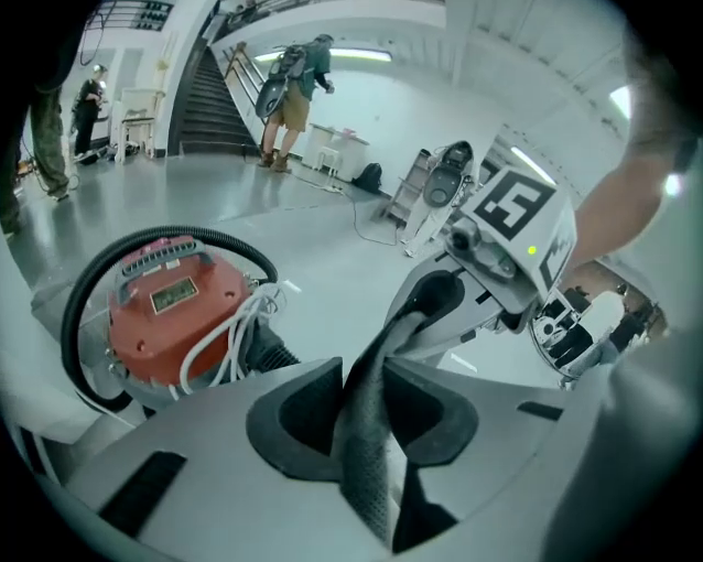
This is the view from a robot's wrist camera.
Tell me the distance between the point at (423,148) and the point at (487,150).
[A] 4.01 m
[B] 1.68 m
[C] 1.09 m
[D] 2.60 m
[C] 1.09 m
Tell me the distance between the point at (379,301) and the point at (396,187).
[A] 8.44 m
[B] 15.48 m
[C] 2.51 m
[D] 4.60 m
[C] 2.51 m
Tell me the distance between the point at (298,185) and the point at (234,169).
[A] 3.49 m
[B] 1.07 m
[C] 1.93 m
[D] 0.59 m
[D] 0.59 m
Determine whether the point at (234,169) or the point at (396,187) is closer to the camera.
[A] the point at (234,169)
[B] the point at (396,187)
[A] the point at (234,169)
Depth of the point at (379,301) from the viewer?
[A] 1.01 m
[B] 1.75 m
[A] 1.01 m
